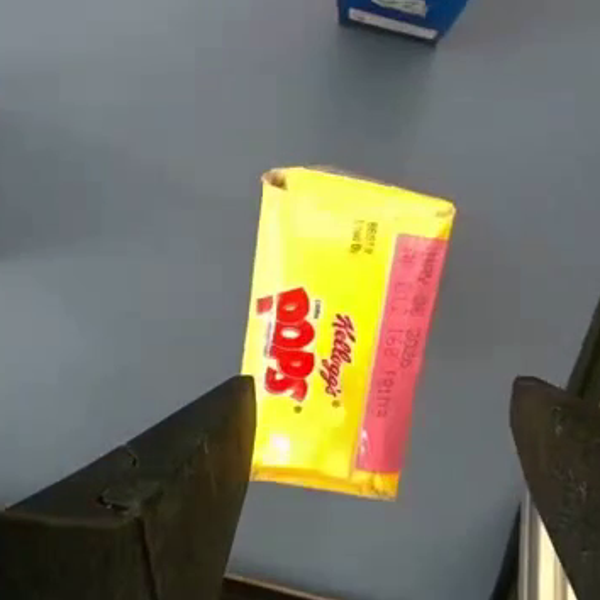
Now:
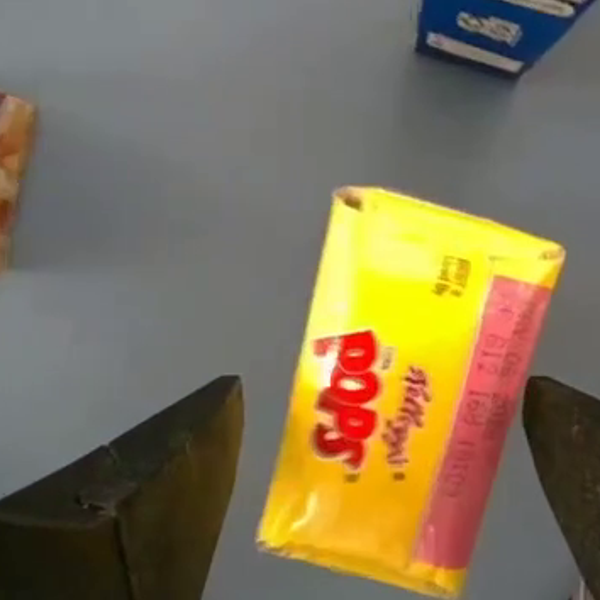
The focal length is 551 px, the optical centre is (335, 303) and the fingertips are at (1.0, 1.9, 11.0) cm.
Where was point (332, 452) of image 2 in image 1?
[280, 389]
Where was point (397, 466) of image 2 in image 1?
[333, 396]
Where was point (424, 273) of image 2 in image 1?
[341, 236]
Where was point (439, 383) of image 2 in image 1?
[361, 325]
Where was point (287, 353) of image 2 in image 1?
[239, 318]
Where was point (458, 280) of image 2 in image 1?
[368, 240]
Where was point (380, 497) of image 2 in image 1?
[322, 422]
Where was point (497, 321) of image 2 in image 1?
[403, 271]
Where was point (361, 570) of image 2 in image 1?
[313, 484]
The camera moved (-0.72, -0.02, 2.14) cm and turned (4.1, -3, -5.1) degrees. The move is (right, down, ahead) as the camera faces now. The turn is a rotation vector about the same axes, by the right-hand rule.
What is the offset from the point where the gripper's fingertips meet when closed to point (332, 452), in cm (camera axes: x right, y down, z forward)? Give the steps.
Match in image 1: (280, 389)
Lens distortion: small
Corrected for the turn = (280, 389) rotated by (-4.1, 3, 5.1) degrees = (299, 425)
Parallax in x = 299 - 332 = -33 px
Pixels from centre = 299 - 335 = -36 px
Depth = (focal length * move right - pixels from centre * move ahead) / parallax = (551 * (-0.72) - (-36) * 2.14) / (-33) = (-396.72 - (-77.04)) / (-33) = -319.68 / (-33) = 9.7 cm
Right of the camera = (x - centre x) * depth / focal length = (332 - 335) * 9.7 / 551 = -0.1 cm
Down from the camera = (y - centre y) * depth / focal length = (452 - 303) * 9.7 / 551 = 2.6 cm
From the fingertips = (right, down, depth) - fingertips = (-0.1, 2.6, 9.7) - (1.0, 1.9, 11.0) = (-1.1, 0.7, -1.3) cm
Is that point where the fingertips would close? yes
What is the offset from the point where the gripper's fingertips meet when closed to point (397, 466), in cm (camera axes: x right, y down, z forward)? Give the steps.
Match in image 1: (333, 396)
Lens distortion: small
Corrected for the turn = (333, 396) rotated by (-4.1, 3, 5.1) degrees = (352, 438)
Parallax in x = 352 - 397 = -45 px
Pixels from centre = 352 - 335 = 17 px
Depth = (focal length * move right - pixels from centre * move ahead) / parallax = (551 * (-0.72) - 17 * 2.14) / (-45) = (-396.72 - 36.38) / (-45) = -433.1 / (-45) = 9.6 cm
Right of the camera = (x - centre x) * depth / focal length = (397 - 335) * 9.6 / 551 = 1.1 cm
Down from the camera = (y - centre y) * depth / focal length = (466 - 303) * 9.6 / 551 = 2.8 cm
From the fingertips = (right, down, depth) - fingertips = (1.1, 2.8, 9.6) - (1.0, 1.9, 11.0) = (0.1, 0.9, -1.4) cm
Is that point where the fingertips would close? yes
